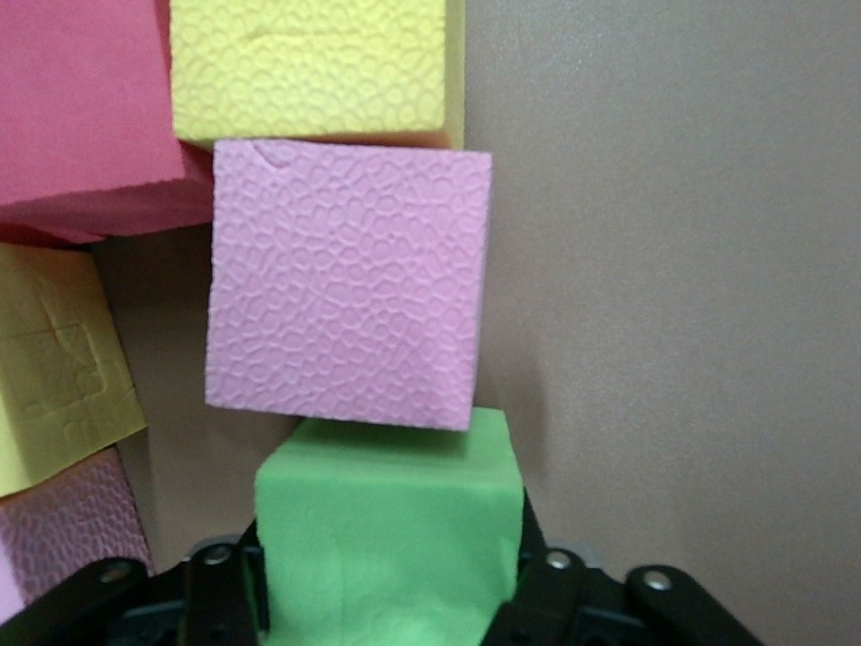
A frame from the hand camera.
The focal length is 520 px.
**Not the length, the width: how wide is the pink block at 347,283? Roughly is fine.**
Approximately 6cm

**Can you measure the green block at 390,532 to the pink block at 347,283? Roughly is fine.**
Approximately 6cm

